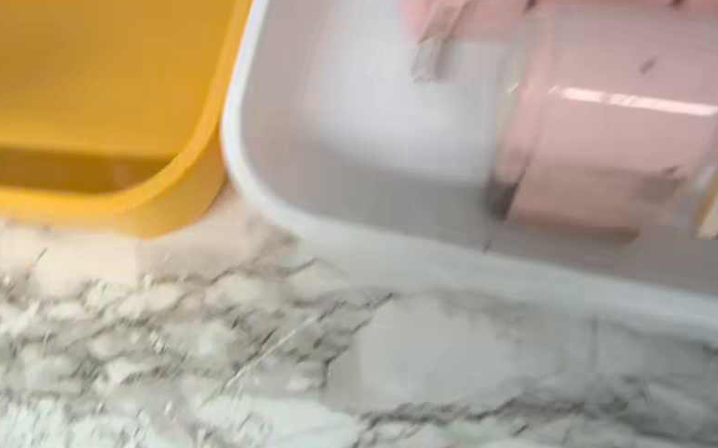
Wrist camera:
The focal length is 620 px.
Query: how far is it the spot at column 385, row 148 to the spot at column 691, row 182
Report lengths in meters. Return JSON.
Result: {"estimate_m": 0.127}
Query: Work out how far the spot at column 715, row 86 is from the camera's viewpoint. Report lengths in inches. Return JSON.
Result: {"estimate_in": 8.8}
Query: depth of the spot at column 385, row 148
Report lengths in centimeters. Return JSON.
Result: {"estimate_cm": 32.5}
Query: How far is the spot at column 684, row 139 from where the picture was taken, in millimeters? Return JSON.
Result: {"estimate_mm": 228}
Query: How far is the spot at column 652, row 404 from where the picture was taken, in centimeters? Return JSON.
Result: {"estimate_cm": 27.8}
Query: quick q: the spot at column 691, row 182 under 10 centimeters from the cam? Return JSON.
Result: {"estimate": false}
